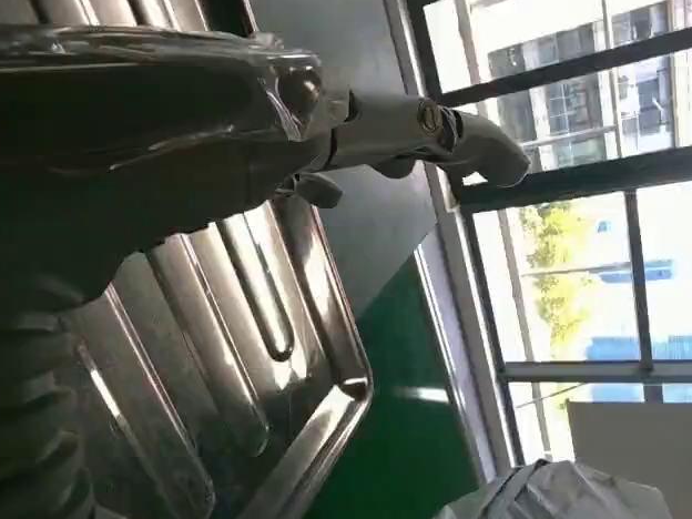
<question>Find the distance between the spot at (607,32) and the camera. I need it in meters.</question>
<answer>~1.584 meters</answer>
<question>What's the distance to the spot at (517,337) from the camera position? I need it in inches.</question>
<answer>~85.0 inches</answer>
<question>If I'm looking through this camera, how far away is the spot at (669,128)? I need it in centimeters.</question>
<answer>~158.0 centimeters</answer>
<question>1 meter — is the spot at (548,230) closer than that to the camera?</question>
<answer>no</answer>
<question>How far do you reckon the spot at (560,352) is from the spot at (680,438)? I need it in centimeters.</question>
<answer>~62.8 centimeters</answer>
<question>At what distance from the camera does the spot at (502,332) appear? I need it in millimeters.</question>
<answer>~2176 millimeters</answer>
